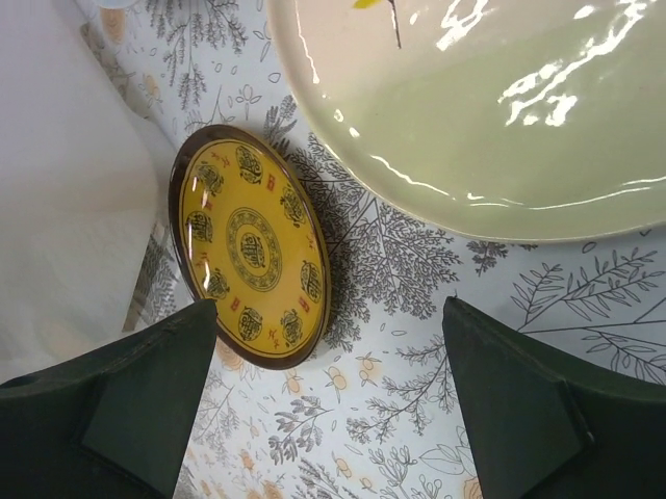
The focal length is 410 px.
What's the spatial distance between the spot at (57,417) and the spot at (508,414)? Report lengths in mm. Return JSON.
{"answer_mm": 89}
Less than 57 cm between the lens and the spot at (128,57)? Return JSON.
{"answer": true}
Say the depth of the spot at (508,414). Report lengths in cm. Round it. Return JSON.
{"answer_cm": 9}
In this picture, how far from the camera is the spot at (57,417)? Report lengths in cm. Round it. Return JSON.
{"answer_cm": 6}
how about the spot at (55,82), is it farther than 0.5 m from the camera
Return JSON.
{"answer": false}
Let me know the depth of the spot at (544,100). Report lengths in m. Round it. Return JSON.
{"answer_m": 0.13}
